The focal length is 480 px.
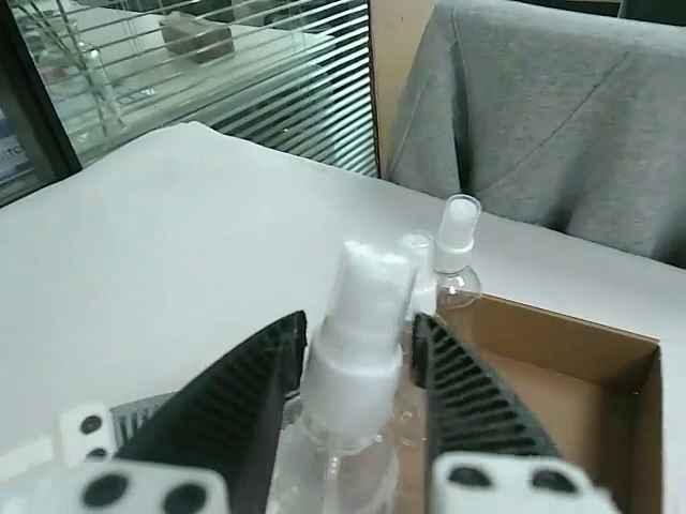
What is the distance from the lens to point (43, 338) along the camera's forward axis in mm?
427

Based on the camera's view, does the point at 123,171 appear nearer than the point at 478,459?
No

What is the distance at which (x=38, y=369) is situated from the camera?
1.314ft

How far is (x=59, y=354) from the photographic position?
41.2 cm

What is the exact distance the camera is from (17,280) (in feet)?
1.633

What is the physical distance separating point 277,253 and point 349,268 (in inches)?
15.79

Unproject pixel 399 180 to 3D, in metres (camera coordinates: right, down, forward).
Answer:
(0.059, -0.099, 0.616)

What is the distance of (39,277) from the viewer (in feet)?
1.631

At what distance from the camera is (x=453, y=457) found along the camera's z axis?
8.1 centimetres

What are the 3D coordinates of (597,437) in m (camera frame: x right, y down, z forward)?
(0.174, 0.128, 0.346)

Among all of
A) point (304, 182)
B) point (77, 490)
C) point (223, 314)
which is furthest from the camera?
point (304, 182)

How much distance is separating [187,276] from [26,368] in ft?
0.503

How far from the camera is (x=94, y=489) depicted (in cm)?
7.2

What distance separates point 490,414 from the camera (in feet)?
0.302

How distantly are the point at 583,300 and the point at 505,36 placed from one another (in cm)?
25.4

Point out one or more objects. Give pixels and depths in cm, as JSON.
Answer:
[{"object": "box wall", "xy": [557, 354], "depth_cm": 37.9}]

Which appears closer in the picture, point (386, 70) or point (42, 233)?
point (42, 233)

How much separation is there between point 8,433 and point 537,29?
0.536 m
